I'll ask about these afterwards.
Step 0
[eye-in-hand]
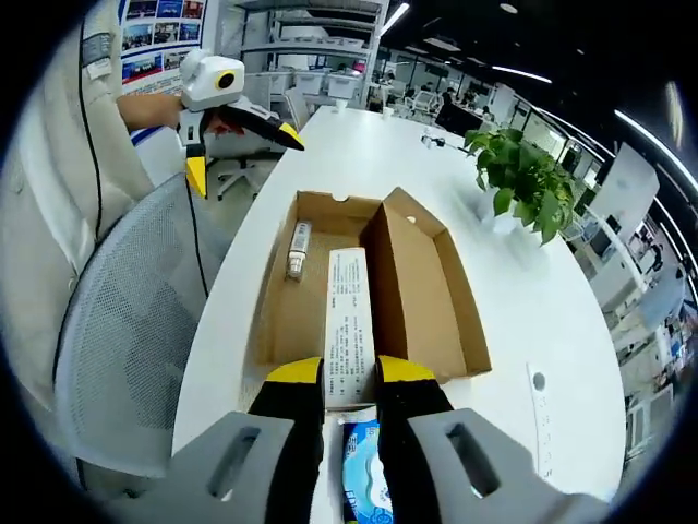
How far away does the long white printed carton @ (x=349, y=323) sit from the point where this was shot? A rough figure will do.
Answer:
131 mm
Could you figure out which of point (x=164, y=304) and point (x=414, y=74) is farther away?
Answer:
Point (x=414, y=74)
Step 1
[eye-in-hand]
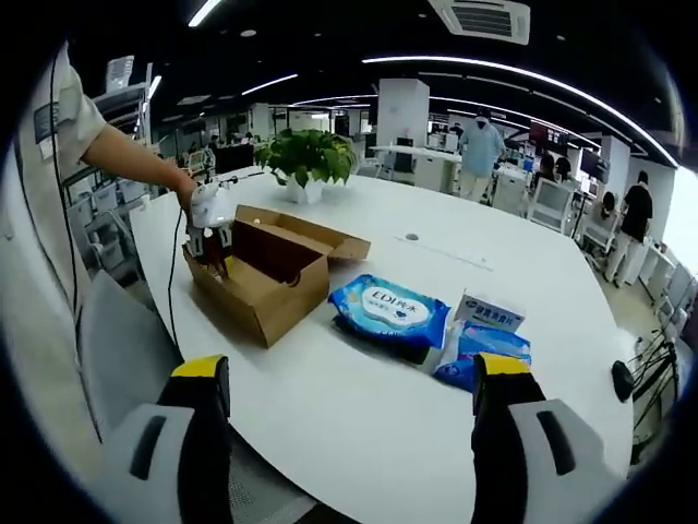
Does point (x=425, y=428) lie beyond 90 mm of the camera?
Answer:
Yep
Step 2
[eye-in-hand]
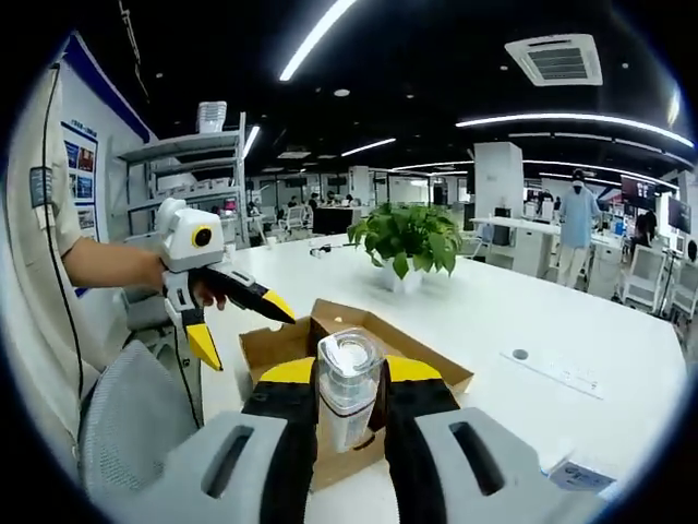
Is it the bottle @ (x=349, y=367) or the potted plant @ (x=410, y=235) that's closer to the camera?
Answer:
The bottle
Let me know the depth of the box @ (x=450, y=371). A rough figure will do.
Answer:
339 mm
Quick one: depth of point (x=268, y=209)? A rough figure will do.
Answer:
5998 mm
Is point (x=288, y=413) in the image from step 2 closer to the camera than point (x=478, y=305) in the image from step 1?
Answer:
Yep
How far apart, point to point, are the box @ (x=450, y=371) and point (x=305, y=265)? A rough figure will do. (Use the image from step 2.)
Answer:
871 mm
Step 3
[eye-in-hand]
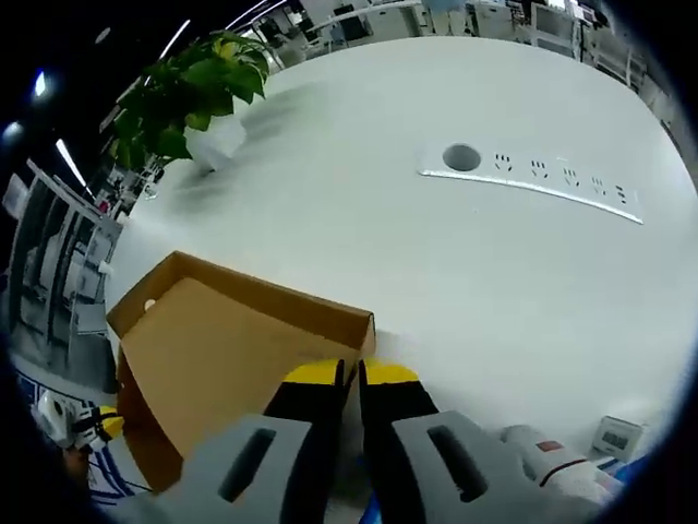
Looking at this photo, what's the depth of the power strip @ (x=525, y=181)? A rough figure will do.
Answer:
166 mm
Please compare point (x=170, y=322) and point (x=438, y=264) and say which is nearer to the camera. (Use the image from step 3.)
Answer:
Point (x=438, y=264)
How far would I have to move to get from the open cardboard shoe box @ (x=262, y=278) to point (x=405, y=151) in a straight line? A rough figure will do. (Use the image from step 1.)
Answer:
3305 mm
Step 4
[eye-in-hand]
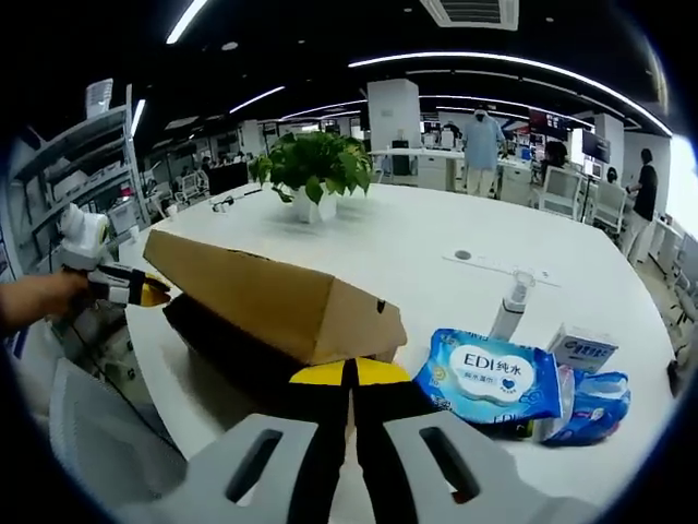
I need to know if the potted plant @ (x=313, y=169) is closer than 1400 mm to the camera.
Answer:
Yep
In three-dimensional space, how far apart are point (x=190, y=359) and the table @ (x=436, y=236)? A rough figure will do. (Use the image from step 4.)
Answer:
608 mm
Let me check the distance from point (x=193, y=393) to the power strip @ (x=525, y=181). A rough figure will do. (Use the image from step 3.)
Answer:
369 mm
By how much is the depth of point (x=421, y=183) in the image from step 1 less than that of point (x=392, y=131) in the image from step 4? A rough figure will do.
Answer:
1804 mm
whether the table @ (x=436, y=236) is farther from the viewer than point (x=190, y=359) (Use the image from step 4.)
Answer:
Yep
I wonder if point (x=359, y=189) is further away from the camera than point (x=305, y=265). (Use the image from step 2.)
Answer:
Yep
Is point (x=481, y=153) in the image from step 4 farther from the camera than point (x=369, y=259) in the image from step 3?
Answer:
Yep
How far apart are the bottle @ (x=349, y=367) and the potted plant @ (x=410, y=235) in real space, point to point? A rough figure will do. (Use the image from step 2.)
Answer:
595 mm
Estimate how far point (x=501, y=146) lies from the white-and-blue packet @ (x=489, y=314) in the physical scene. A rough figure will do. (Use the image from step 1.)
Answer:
2691 mm
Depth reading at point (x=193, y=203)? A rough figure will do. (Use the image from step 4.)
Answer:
4072 mm
